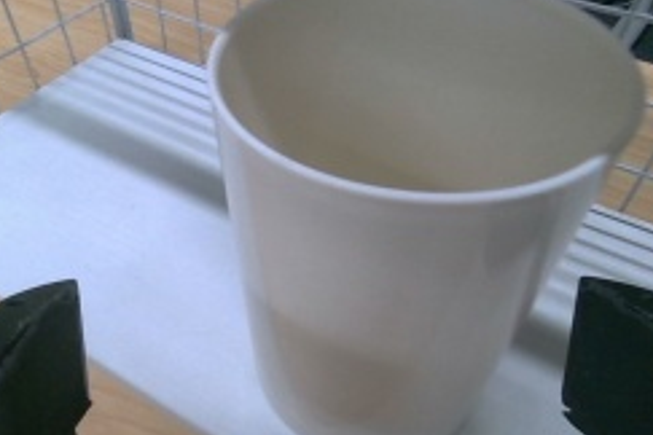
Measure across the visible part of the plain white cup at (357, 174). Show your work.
Real size ≈ 6.4 cm
Edges: (210, 89), (539, 281)
Size in the image = √((539 - 210)² + (281 - 89)²) = 381 px
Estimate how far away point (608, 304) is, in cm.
8.5
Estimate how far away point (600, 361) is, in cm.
8.7
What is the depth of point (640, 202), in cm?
23.9
